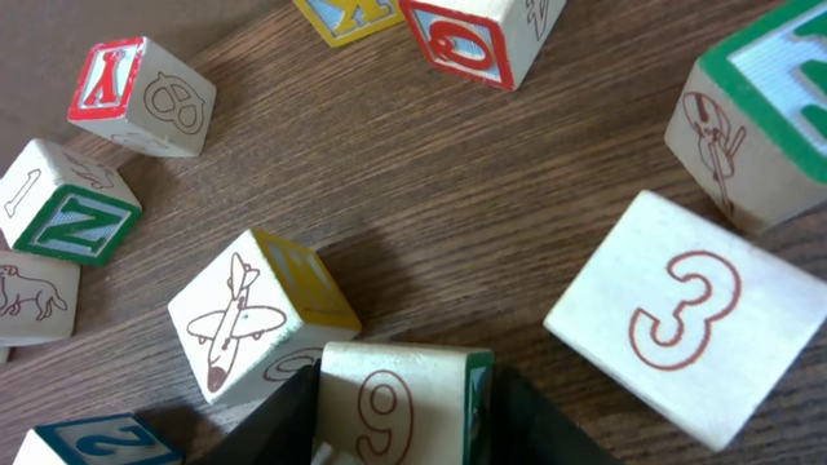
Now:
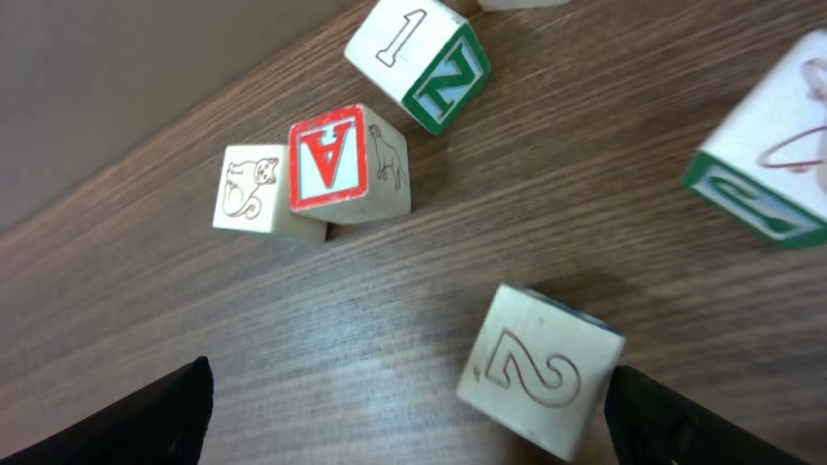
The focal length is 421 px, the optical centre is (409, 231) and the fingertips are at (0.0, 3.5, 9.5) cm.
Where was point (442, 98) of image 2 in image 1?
[82, 238]
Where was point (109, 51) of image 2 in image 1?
out of view
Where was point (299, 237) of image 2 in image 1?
out of view
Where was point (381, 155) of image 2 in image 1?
[13, 292]
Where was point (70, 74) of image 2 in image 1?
out of view
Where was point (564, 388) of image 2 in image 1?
out of view
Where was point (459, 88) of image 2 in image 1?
[102, 228]
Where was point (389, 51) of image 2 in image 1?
[13, 202]
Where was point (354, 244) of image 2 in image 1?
[29, 365]
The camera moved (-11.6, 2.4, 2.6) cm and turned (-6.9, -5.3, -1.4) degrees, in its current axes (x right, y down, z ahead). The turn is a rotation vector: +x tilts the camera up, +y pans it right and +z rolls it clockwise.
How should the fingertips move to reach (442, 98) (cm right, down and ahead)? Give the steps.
Same point in image 1: (82, 238)
Lens distortion: small
With the camera's turn undone = (82, 238) rotated by (6.9, 5.3, 1.4) degrees = (139, 181)
Shift in x = 139 − 442 = -303 px
Pixels from centre = 139 − 409 = -270 px
Depth = (focal length × move right − pixels from centre × move ahead) / shift = (421 × (-11.6) − (-270) × 2.6) / (-303) = (-4883.6 − (-702)) / (-303) = -4181.6 / (-303) = 13.8 cm
Right of the camera = (x − centre x) × depth / focal length = (442 − 409) × 13.8 / 421 = 1.1 cm
Down from the camera = (y − centre y) × depth / focal length = (98 − 231) × 13.8 / 421 = -4.4 cm
From the fingertips = (right, down, depth) − fingertips = (1.1, -4.4, 13.8) − (0.0, 3.5, 9.5) = (1.1, -7.9, 4.3) cm
Would the fingertips close on that exact spot? no
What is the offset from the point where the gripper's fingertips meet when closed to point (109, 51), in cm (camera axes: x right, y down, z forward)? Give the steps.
Same point in image 1: out of view, so can't triangulate
Estimated depth ≈ 17.0 cm
Right of the camera ≈ -12.3 cm
Down from the camera ≈ -7.4 cm
From the fingertips = (right, down, depth) − fingertips = (-12.3, -7.4, 17.0) − (0.0, 3.5, 9.5) = (-12.3, -10.9, 7.5) cm
Would the fingertips close on that exact spot? no
